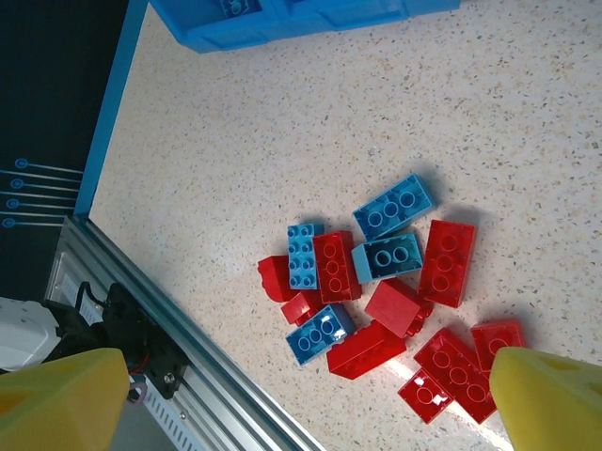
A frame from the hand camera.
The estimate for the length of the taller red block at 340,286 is 6.4cm.
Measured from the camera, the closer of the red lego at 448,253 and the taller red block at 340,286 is the red lego.
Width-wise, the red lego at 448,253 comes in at 3.2cm.
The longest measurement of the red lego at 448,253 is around 6.3cm.
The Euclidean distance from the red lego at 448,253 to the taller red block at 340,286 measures 10.1cm.
